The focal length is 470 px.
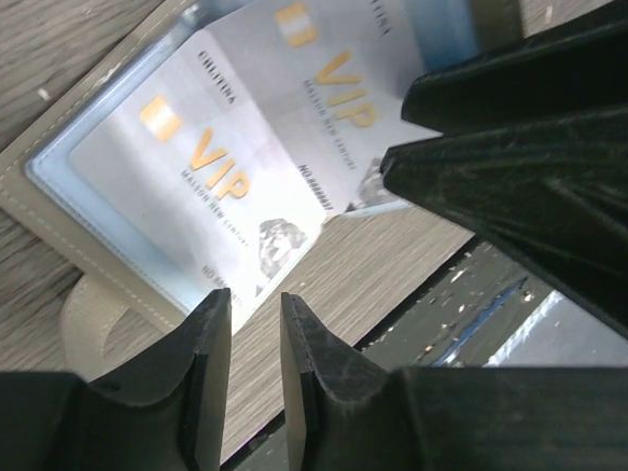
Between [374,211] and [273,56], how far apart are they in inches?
2.99

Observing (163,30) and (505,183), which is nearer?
(505,183)

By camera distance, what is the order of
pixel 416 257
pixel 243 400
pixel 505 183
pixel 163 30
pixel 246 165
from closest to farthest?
pixel 505 183, pixel 163 30, pixel 246 165, pixel 243 400, pixel 416 257

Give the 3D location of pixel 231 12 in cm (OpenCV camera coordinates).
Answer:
(-2.5, -6.6, 13.6)

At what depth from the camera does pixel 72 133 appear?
0.381 ft

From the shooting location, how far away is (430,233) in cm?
25.6

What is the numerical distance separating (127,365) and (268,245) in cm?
9.2

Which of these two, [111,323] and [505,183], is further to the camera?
[111,323]

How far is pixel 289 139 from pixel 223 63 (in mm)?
34

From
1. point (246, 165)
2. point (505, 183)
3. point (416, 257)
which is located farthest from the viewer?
point (416, 257)

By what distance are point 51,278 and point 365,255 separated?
141 millimetres

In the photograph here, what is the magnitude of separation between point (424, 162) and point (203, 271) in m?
0.08

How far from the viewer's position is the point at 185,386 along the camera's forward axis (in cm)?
7.5

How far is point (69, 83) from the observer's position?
0.394 ft

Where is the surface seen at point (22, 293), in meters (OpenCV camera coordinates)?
(-0.086, 0.017, 0.128)

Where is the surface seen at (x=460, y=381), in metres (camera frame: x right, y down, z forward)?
(0.011, 0.011, 0.035)

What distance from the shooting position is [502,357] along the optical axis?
0.37m

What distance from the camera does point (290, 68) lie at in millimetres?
138

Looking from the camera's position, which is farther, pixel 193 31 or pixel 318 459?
pixel 193 31

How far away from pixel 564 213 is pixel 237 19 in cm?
9.8

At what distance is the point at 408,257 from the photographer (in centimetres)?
25.0

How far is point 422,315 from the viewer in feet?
0.92

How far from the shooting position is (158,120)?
0.13 meters
